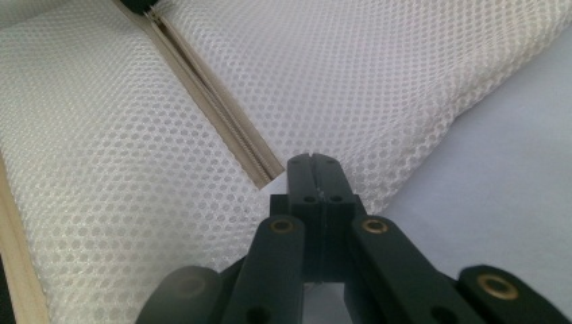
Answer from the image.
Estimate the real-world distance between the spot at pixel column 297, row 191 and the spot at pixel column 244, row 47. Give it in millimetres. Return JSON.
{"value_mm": 112}
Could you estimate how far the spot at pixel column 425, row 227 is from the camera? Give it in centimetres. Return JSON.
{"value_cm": 10.7}
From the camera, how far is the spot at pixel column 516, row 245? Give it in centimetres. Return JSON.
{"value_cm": 10.4}
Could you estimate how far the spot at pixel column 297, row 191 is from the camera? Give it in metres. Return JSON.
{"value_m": 0.083}
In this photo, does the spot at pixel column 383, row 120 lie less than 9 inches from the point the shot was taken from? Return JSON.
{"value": true}
